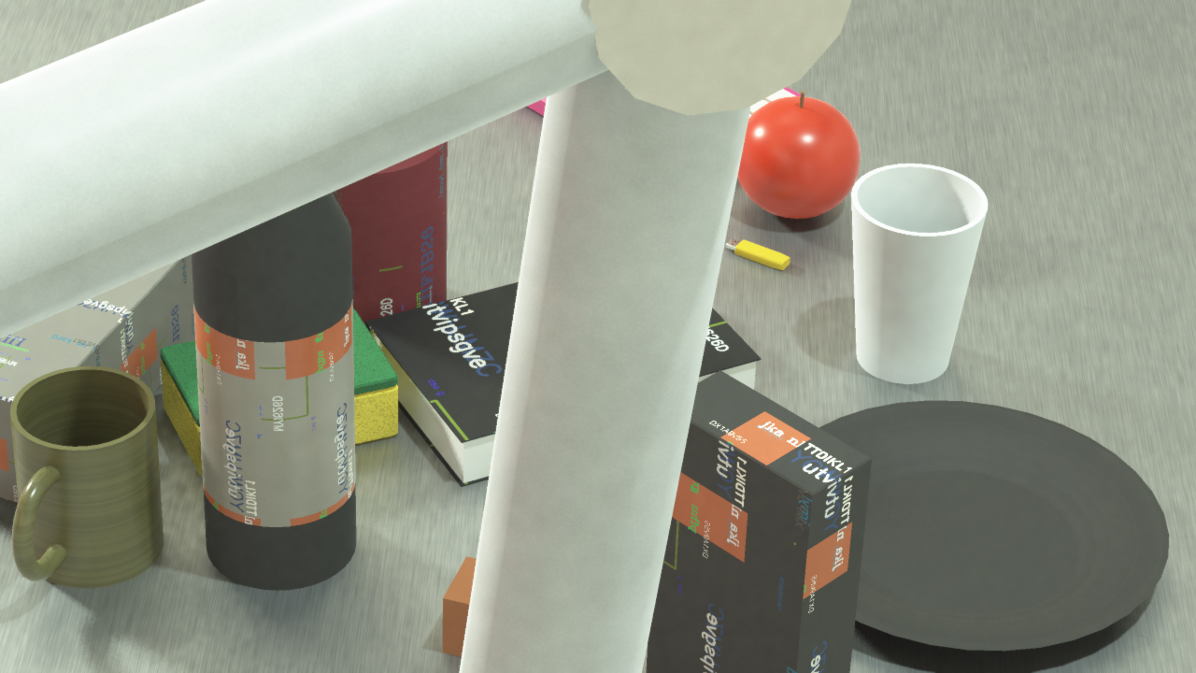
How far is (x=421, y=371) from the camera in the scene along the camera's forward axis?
1642 millimetres

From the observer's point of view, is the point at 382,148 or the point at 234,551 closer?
the point at 382,148

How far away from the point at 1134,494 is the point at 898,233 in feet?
0.605

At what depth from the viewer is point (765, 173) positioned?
1.797 meters

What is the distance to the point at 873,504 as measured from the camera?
160.1cm

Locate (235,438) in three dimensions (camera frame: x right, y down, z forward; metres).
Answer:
(-0.174, 0.049, 1.485)

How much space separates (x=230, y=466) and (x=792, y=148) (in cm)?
44.8

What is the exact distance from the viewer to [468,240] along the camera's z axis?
5.916ft

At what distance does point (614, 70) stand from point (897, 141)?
1.061 metres

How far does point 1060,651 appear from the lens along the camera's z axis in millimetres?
1514

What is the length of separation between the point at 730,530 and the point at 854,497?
0.061 m

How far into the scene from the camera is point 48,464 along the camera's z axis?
1.490 m

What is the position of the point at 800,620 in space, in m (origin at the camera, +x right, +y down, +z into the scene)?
(0.089, 0.125, 1.360)

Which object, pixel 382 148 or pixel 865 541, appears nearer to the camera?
pixel 382 148

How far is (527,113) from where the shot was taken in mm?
1925

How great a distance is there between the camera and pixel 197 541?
5.130 ft
